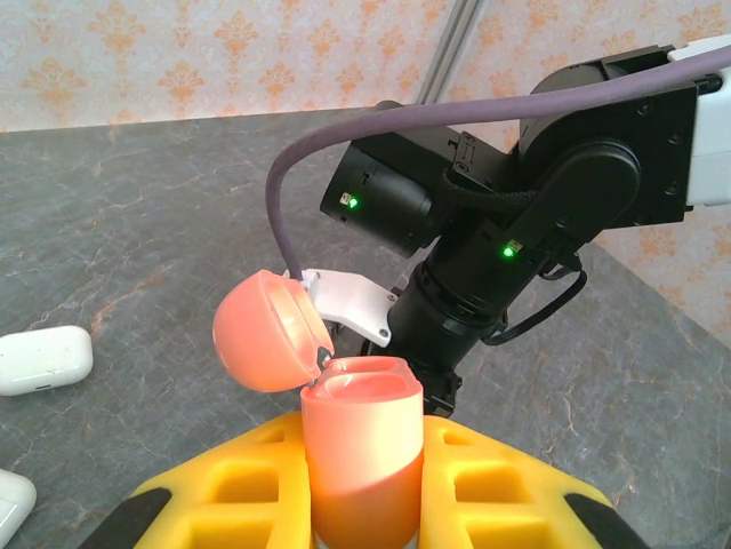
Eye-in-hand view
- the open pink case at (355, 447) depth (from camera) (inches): 2.7
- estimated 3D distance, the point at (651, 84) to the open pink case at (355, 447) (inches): 6.4
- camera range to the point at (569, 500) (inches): 2.4
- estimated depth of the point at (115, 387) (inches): 12.5
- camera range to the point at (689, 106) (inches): 6.4
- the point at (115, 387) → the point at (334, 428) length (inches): 12.1
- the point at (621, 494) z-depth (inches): 15.0
